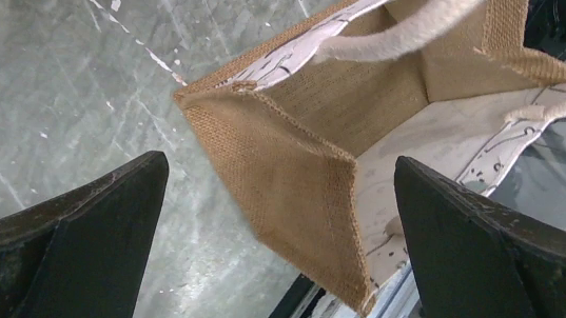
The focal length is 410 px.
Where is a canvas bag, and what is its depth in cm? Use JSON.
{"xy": [296, 134], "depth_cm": 20.7}
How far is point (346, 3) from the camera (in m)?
0.372
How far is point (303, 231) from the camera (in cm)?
25.0
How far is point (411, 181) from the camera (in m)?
0.129
